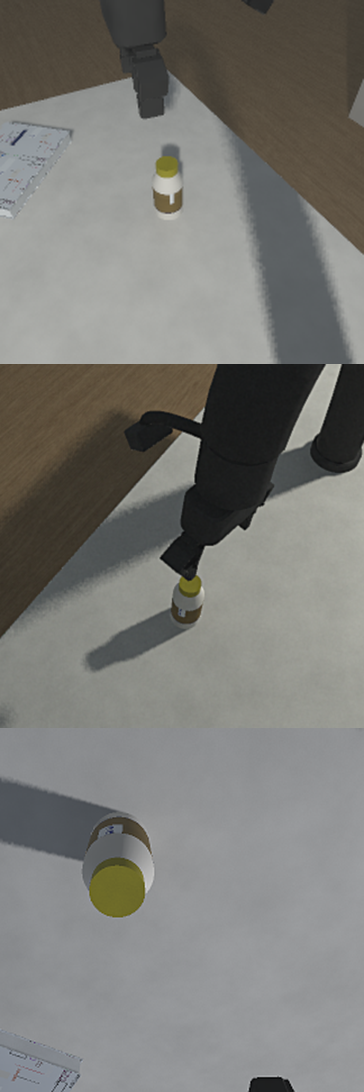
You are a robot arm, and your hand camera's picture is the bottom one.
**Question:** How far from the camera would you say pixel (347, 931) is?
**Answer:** Estimated at 349 millimetres.

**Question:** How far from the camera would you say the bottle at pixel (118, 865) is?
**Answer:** Estimated at 199 millimetres.

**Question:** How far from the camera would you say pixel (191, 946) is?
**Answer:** Estimated at 336 millimetres.

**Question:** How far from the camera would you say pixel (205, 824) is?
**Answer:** Estimated at 291 millimetres.

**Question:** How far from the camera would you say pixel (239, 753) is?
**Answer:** Estimated at 274 millimetres.

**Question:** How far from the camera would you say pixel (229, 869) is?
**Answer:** Estimated at 309 millimetres.

